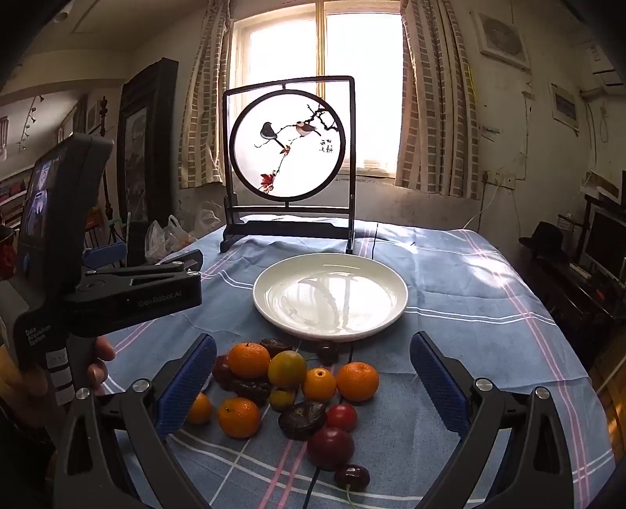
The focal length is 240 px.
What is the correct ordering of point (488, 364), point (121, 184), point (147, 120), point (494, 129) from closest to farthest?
1. point (488, 364)
2. point (494, 129)
3. point (147, 120)
4. point (121, 184)

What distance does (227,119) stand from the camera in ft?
1.75

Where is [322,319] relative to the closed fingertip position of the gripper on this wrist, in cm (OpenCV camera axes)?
(1.1, 4.2, 22.7)

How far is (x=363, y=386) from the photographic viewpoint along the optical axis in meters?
0.22

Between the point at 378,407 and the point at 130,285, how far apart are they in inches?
9.65

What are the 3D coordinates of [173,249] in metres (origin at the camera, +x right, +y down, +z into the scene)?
(-0.816, -0.101, 1.223)

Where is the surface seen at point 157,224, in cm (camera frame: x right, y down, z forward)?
(-91.7, -24.5, 117.6)

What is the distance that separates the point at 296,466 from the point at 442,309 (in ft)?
1.10

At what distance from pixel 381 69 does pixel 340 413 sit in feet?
4.71

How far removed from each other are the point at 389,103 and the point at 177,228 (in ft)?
4.55

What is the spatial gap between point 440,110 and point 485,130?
0.33 meters

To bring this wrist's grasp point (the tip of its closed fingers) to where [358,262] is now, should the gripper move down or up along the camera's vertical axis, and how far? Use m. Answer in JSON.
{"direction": "up", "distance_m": 0.045}

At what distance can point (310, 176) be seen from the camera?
1.897 ft

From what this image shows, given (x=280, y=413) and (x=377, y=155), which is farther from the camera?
(x=377, y=155)

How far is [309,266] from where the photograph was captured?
491 millimetres

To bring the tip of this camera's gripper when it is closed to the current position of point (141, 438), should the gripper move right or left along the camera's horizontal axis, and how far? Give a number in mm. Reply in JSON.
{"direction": "left", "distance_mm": 49}

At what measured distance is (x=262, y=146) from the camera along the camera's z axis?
55.3 centimetres

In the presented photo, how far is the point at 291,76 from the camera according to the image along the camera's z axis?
1.07m

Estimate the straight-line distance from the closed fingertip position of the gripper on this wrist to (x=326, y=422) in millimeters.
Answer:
122

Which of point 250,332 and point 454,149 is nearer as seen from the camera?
point 250,332

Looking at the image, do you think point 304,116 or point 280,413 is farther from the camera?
point 304,116

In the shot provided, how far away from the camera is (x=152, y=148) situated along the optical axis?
1192mm

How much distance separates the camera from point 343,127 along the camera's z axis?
51.9 cm

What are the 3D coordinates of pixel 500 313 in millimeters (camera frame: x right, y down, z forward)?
(336, 85, 335)

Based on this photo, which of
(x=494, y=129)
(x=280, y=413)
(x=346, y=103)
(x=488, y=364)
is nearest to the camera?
(x=280, y=413)

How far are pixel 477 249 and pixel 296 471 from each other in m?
0.69

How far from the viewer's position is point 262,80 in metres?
1.13
